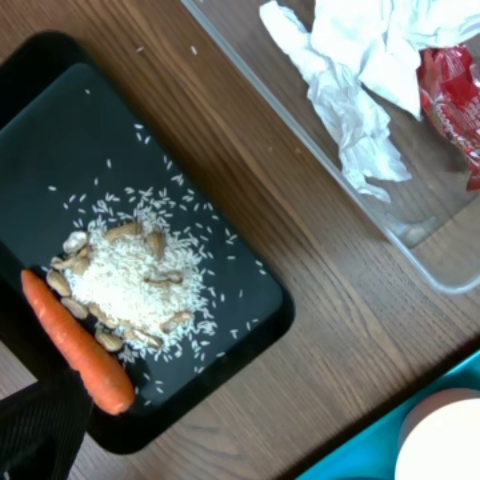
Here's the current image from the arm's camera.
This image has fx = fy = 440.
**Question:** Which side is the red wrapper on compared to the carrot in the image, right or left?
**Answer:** right

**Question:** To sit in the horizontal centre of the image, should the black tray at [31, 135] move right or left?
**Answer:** right

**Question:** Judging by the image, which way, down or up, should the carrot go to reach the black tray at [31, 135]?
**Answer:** up

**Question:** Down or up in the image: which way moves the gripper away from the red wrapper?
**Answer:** down

